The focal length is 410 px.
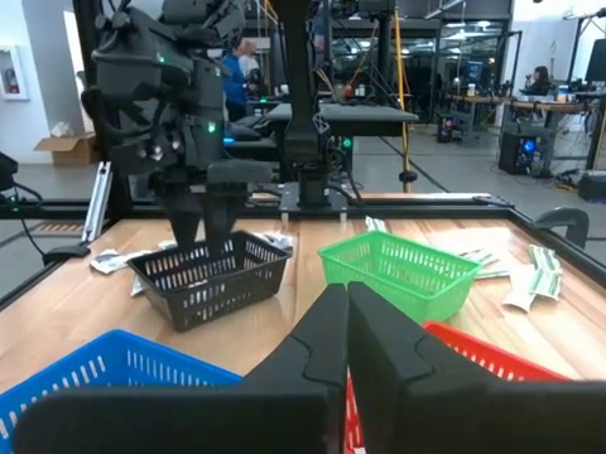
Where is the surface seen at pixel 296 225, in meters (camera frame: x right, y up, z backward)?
(-0.012, 0.003, -0.733)

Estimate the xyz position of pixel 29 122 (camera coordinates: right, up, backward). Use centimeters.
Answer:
(-257.7, 98.2, -389.5)

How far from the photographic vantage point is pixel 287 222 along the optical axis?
29.40 inches

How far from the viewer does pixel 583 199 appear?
339.3 centimetres

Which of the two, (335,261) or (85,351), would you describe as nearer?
(85,351)

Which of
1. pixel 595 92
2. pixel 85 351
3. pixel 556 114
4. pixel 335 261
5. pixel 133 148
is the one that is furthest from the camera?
pixel 556 114

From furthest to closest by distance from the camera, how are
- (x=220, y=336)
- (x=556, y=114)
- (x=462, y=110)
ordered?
(x=462, y=110) > (x=556, y=114) > (x=220, y=336)

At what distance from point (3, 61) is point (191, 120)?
439.5 cm

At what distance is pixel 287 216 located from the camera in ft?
2.458

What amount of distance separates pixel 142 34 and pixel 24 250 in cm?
281.3

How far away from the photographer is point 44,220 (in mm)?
799

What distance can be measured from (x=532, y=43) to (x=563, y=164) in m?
1.159

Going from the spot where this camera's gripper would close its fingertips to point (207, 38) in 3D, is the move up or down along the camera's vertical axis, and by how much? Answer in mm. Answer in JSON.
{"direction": "up", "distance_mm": 196}

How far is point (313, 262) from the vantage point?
57.9 cm

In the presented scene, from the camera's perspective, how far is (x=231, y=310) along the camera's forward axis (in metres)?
0.452

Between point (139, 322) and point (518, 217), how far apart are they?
0.641 meters

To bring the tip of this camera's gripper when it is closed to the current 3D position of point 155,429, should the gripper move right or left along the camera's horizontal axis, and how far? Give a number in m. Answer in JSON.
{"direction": "left", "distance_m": 0.025}

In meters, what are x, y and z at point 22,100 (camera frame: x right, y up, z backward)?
(-2.598, 1.174, -3.822)

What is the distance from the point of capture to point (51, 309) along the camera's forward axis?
0.467m

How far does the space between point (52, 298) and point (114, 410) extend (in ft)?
1.779

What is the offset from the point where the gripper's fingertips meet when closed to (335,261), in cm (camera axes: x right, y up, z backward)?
(2.3, -1.9, -34.5)

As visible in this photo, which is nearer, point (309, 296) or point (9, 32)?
point (309, 296)

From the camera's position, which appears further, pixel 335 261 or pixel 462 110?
pixel 462 110

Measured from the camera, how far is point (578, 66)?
11.732 ft

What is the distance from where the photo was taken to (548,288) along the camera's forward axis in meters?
0.487

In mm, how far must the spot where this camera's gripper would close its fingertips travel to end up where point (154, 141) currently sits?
317

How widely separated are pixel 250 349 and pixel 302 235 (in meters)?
0.314
